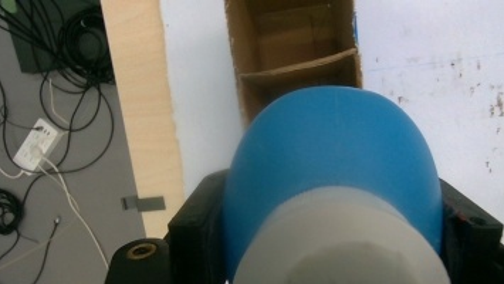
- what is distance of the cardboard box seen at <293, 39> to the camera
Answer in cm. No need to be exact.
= 40
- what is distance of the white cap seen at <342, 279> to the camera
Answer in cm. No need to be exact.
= 5
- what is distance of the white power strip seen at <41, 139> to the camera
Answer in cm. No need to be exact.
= 115
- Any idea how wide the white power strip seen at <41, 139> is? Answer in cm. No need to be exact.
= 9
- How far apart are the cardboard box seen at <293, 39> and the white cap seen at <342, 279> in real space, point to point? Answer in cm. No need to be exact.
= 39
